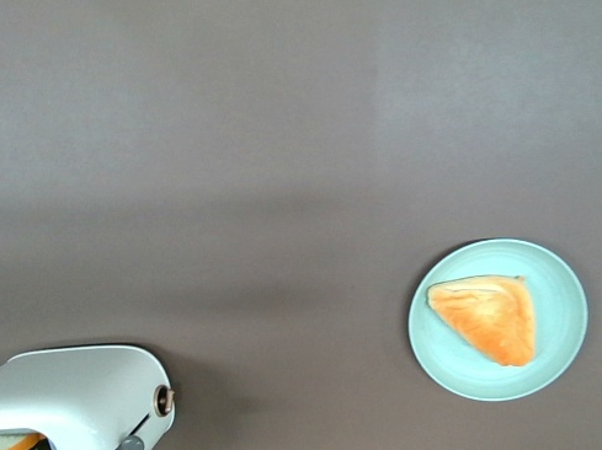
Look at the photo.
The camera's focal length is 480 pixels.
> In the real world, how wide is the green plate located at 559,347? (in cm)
20.3 centimeters
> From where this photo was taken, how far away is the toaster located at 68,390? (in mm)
Roughly 501 millimeters from the viewpoint.
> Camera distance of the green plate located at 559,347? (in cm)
Somewhere near 55.4 centimeters.
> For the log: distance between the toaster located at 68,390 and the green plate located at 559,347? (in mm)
That's roughly 550 millimeters.
